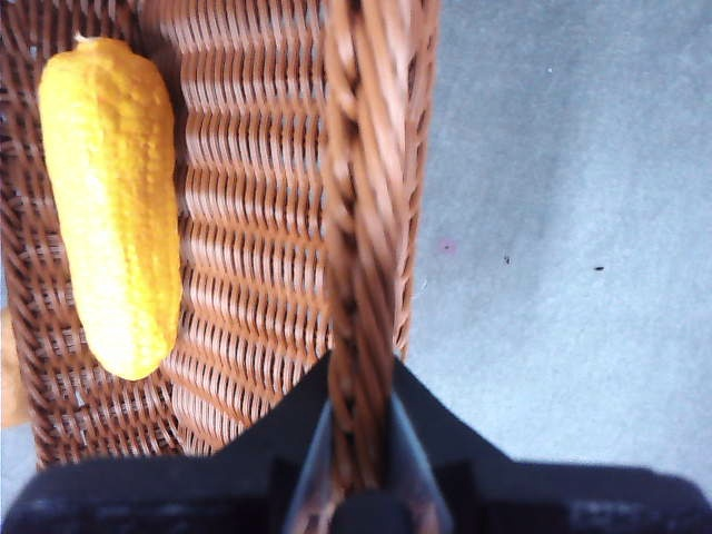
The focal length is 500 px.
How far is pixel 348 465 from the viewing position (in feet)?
0.353

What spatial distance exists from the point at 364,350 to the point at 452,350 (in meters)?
0.236

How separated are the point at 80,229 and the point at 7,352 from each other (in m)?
0.139

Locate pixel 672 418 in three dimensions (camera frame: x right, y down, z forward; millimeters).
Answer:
(193, 96, 316)

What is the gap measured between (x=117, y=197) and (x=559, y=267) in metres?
0.247

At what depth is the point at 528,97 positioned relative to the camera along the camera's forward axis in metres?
0.301

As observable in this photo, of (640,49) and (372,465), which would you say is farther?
(640,49)

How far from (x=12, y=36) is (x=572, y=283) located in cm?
32.0

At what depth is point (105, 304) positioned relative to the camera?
20.7 cm

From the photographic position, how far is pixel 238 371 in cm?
21.3

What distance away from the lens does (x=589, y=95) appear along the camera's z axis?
296 millimetres

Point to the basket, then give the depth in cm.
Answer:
(256,223), 19.4 cm

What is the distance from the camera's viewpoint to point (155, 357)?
0.221m

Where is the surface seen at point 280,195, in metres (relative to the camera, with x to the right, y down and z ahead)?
(-0.031, -0.026, 0.184)

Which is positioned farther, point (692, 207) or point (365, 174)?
point (692, 207)

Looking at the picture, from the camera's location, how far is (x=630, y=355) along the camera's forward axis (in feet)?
1.029

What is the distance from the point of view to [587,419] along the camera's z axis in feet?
1.057

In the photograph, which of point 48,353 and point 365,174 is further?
point 48,353
